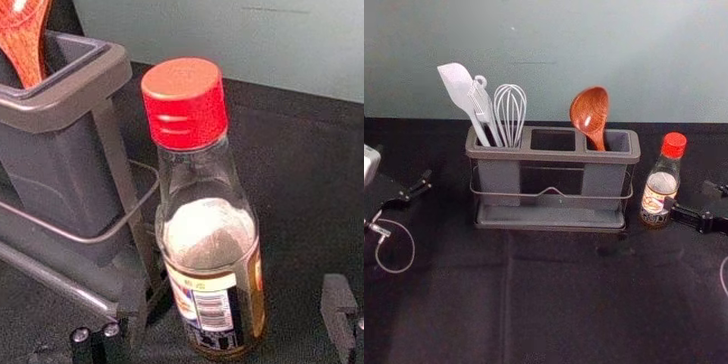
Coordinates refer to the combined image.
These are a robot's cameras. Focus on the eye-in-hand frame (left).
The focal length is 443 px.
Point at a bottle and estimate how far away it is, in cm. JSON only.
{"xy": [211, 262], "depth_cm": 18.8}
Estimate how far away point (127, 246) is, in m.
0.27
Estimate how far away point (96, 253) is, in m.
0.25
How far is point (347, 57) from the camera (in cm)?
76.4
